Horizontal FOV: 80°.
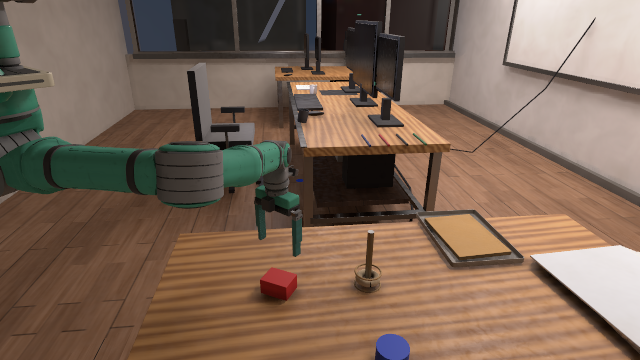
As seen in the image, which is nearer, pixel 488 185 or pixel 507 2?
pixel 488 185

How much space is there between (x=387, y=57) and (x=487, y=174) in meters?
1.964

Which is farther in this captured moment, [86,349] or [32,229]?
[32,229]

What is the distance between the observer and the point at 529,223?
5.145ft

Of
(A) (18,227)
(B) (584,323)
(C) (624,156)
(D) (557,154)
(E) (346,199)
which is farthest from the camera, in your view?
(D) (557,154)

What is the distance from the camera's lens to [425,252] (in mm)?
1371

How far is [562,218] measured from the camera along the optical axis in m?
1.609

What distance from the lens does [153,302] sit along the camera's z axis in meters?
1.123

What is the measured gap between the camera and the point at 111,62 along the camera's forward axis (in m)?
5.688

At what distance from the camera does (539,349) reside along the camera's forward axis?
97.5cm

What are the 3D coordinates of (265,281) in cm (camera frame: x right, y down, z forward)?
(-16.1, 30.1, 113.8)

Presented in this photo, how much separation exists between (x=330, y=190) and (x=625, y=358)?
6.858 ft

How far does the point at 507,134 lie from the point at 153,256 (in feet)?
15.247

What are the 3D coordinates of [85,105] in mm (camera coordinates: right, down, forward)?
(-2965, -942, 4859)

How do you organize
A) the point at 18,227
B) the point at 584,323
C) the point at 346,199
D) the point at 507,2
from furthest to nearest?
the point at 507,2, the point at 18,227, the point at 346,199, the point at 584,323

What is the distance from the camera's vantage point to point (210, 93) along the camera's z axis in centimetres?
660.6

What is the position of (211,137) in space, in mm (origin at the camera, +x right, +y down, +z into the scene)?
(-951, -373, 3369)

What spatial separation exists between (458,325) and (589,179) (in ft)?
12.094

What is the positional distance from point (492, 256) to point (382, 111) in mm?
1764

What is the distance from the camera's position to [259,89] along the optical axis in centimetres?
667.4

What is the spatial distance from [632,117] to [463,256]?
3300 mm

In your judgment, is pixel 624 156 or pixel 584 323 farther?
pixel 624 156

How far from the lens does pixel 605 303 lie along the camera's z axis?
108.1 centimetres
